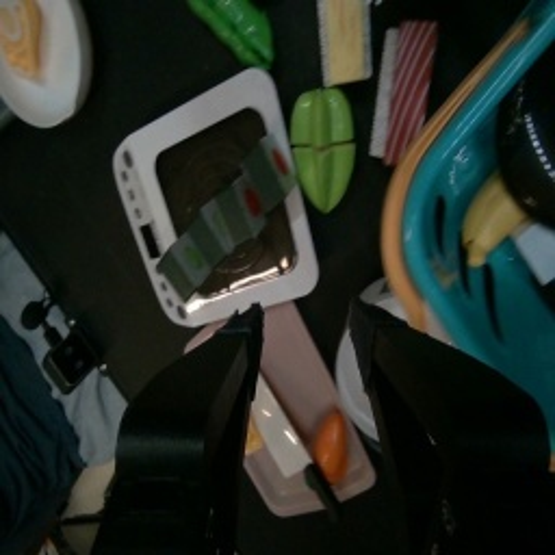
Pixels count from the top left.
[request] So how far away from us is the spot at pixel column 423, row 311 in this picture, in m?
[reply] 0.198 m
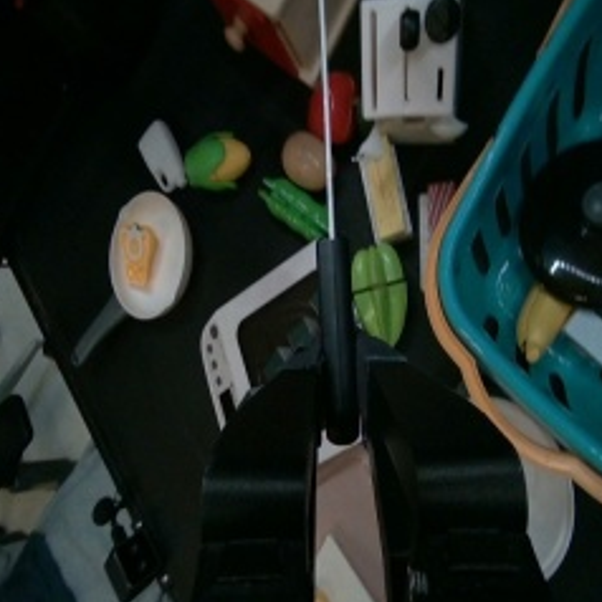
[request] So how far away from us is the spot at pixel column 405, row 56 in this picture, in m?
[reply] 0.292 m
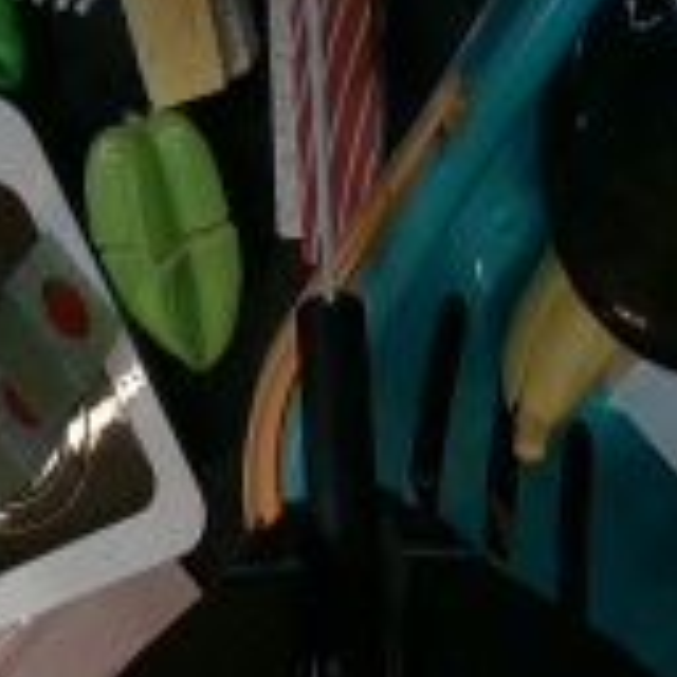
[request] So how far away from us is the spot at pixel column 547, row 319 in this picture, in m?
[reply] 0.283 m
